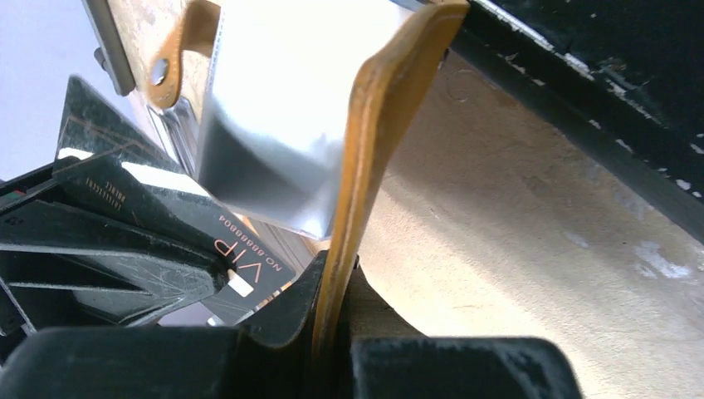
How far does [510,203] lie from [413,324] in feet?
0.394

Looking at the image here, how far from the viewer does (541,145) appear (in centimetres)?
10.6

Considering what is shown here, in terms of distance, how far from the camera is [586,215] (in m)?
0.105

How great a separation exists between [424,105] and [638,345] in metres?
0.105

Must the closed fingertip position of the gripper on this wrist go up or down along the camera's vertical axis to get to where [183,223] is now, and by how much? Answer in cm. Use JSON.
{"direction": "up", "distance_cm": 1.7}

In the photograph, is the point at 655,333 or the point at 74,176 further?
the point at 74,176

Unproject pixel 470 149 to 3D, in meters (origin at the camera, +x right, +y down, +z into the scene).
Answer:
(0.040, -0.019, 0.127)

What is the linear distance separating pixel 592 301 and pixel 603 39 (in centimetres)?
8.1

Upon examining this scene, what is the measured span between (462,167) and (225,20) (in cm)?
9.6

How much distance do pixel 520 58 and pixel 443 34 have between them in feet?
0.072

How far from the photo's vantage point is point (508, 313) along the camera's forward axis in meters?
0.149

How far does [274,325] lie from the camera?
0.075m

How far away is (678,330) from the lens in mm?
100

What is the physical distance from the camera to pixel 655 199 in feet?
0.292

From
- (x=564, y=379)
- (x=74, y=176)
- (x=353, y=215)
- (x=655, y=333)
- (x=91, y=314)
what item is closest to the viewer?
(x=564, y=379)

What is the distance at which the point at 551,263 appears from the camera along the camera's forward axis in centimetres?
12.2

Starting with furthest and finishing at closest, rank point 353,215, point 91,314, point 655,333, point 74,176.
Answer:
point 91,314 → point 74,176 → point 655,333 → point 353,215

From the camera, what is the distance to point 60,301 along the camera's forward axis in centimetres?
14.8

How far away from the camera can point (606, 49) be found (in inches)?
3.17

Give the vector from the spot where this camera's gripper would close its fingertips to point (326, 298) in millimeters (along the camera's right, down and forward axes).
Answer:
(1, -2, -64)

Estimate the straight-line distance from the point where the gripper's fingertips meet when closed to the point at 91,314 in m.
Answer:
0.113

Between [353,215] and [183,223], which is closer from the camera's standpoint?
[353,215]

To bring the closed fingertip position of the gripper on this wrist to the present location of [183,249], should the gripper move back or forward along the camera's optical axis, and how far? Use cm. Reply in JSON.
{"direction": "back", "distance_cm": 2.7}

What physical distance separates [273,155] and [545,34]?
0.093 m

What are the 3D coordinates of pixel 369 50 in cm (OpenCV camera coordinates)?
(0.4, -4.9, 11.5)

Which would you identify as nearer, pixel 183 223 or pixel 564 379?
pixel 564 379

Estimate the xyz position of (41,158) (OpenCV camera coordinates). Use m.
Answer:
(-0.628, -0.088, 0.700)
